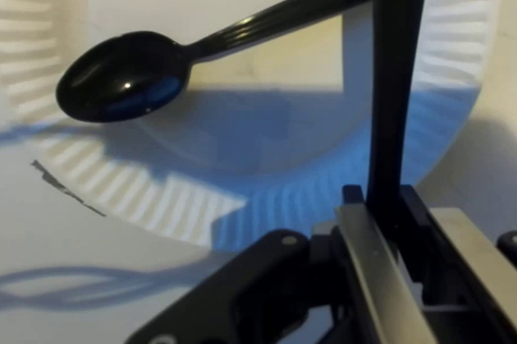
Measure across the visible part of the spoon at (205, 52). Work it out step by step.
True span ≈ 13.6 cm
Edge pixels: (57, 99), (358, 5)
Span in pixels = sqrt((358 - 57)^2 + (99 - 5)^2) = 315 px
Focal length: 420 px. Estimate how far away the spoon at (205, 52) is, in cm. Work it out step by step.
Distance = focal length * true span / span in pixels = 420 * 13.6 / 315 = 18.1 cm
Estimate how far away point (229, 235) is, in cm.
21.6
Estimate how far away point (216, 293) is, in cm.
9.4
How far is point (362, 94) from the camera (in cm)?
20.7
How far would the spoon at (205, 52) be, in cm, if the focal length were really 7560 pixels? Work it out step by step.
Distance = focal length * true span / span in pixels = 7560 * 13.6 / 315 = 326.4 cm
